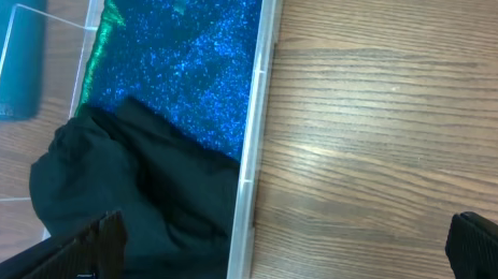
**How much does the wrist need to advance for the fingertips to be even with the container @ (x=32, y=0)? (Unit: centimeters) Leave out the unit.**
31.2

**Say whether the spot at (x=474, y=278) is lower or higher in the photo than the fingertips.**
Lower

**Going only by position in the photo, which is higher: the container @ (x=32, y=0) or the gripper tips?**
The container @ (x=32, y=0)

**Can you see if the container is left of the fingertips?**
Yep

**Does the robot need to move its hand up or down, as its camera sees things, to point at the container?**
up

